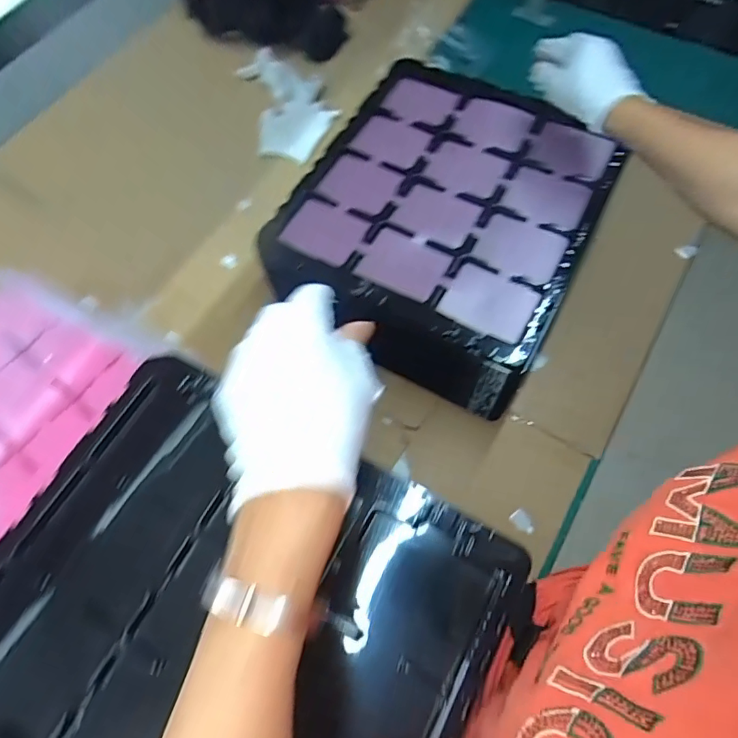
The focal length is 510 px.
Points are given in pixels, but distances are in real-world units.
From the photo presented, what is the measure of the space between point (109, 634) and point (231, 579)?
185 mm

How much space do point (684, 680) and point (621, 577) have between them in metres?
0.071

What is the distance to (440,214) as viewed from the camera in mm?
592

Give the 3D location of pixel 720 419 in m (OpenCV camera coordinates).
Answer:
(0.434, 0.062, 0.633)

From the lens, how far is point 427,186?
2.013 feet

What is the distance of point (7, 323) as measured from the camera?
0.625 meters

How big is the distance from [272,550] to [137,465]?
23.0 centimetres

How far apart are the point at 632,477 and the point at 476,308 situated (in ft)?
1.023

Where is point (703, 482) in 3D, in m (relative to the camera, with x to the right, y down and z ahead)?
(0.177, 0.060, 0.271)

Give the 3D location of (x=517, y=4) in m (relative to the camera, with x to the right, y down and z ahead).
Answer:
(0.250, -0.613, 0.863)

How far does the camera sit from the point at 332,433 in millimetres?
272

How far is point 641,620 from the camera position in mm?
246

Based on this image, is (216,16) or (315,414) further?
(216,16)

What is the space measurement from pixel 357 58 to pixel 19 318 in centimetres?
68.4

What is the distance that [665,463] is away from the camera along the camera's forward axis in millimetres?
642

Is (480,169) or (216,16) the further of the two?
(216,16)

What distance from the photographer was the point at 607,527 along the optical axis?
0.630 metres

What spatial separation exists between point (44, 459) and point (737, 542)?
0.620 metres

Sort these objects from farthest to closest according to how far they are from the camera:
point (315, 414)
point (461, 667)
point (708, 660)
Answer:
point (461, 667), point (315, 414), point (708, 660)

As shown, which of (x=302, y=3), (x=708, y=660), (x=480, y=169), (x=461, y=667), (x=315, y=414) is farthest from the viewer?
(x=302, y=3)

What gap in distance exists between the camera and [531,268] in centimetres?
55.5

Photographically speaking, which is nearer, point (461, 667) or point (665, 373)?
point (461, 667)

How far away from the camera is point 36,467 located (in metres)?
0.561
